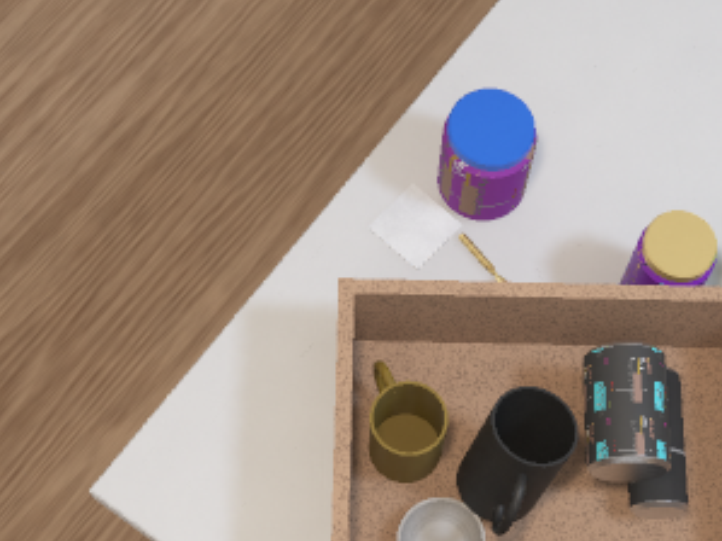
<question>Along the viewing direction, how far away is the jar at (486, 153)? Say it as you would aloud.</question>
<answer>one hundred thirty-two centimetres</answer>
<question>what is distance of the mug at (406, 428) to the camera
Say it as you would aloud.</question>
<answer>one hundred thirty-three centimetres</answer>
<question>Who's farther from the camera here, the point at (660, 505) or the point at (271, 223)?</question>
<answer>the point at (271, 223)</answer>
